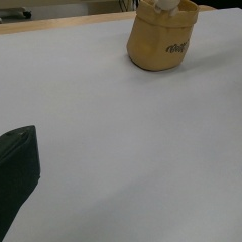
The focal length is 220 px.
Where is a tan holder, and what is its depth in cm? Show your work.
Location: (161, 38)
Opposite edges: (133, 25), (188, 41)
Size in pixels = sqrt((188 - 133)^2 + (41 - 25)^2) = 57 px
Actual size ≈ 7.5 cm
Distance from the camera = focal length * actual size / size in pixels = 220 * 7.5 / 57 = 28.9 cm
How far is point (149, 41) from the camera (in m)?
0.28
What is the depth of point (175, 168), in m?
0.18
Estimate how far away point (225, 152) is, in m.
0.20
